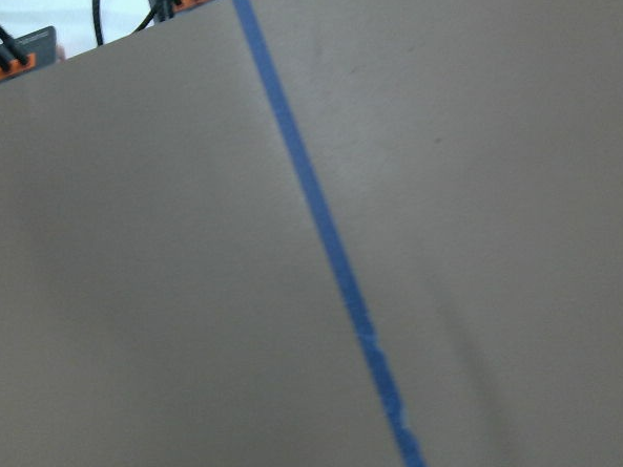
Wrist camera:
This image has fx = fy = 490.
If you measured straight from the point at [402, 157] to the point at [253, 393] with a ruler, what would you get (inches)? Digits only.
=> 6.0
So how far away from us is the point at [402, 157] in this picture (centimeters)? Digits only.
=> 27.5
